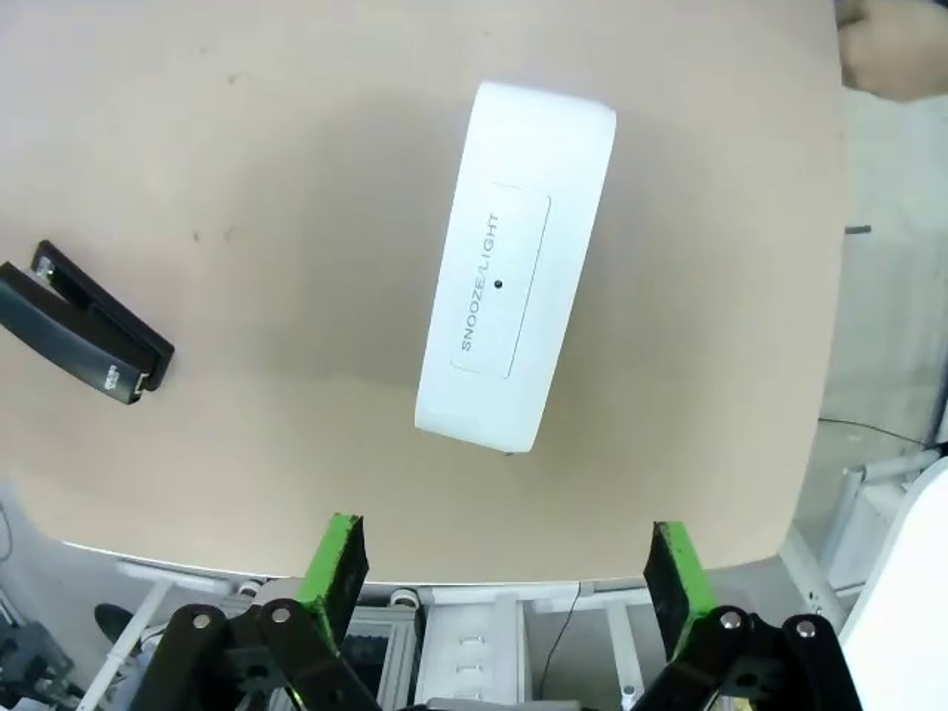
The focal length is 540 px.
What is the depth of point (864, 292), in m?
1.05
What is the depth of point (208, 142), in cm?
22.7
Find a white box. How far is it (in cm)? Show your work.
Position in the image: (514, 267)
Opposite edges: (442, 253), (578, 283)
Size in pixels = √((578 - 442)² + (283 - 253)²) = 139 px
Physical size ≈ 4.7 cm
Distance = focal length × physical size / size in pixels = 540 × 4.7 / 139 = 18.3 cm
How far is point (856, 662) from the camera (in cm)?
37.4
